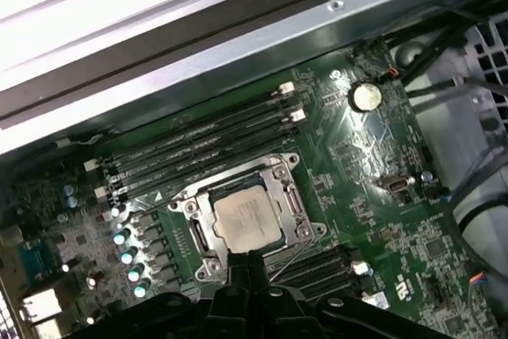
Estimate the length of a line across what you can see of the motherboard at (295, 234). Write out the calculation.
Physical size: about 28.8 cm
Endpoints: (60, 323), (439, 181)
Size in the image = sqrt((439 - 60)^2 + (323 - 181)^2) = 405 px
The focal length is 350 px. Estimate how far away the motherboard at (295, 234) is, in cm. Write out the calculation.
Depth = focal length * physical size / size in the image = 350 * 28.8 / 405 = 24.9 cm
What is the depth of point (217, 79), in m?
0.197
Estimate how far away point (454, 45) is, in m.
0.270
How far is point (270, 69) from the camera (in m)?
0.239
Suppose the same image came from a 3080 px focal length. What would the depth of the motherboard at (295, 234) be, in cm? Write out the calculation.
Depth = focal length * physical size / size in the image = 3080 * 28.8 / 405 = 219.0 cm
